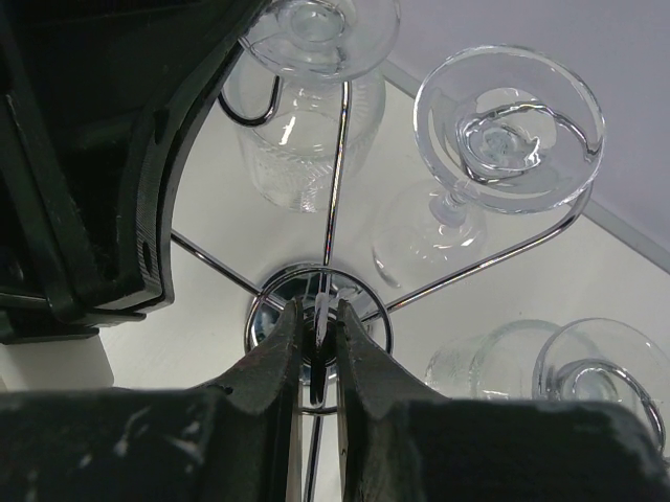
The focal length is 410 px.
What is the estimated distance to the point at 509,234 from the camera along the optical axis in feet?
1.652

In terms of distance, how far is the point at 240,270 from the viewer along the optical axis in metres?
0.480

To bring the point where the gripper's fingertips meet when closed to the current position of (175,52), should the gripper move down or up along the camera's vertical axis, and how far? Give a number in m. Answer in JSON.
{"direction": "up", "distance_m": 0.070}

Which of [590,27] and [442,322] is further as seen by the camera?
[442,322]

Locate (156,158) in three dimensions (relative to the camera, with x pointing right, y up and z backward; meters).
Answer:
(-0.041, 0.022, -0.093)

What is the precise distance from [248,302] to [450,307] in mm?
236

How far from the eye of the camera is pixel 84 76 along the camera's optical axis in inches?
3.63

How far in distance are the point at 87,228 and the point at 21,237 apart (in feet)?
0.037

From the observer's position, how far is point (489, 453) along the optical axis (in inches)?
1.20

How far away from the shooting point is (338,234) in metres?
0.493

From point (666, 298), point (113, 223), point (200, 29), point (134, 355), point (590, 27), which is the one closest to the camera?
point (113, 223)

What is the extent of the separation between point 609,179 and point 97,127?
55.5 cm

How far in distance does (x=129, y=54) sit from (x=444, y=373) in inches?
17.74

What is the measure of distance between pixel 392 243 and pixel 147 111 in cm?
41.7

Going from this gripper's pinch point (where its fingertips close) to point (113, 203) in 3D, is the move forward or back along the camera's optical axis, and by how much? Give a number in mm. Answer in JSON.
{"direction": "back", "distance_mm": 63}

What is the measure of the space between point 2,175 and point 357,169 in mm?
442

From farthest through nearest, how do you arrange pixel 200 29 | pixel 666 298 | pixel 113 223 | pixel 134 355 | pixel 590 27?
pixel 666 298, pixel 134 355, pixel 590 27, pixel 200 29, pixel 113 223

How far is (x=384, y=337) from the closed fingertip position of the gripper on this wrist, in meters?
0.337

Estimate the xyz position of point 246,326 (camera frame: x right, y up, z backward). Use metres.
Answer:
(-0.099, -0.081, -0.457)

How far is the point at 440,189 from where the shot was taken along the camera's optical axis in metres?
0.510

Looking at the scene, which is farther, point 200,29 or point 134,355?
point 134,355

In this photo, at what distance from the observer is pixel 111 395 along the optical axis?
0.033 meters

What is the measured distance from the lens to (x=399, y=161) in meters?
0.513

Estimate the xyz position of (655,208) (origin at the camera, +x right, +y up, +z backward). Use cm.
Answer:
(37.9, 5.4, -47.9)

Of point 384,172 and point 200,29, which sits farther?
point 384,172

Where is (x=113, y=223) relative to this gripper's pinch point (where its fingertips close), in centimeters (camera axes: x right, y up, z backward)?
(-4.2, 2.7, 6.5)

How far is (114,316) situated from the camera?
3.63 inches
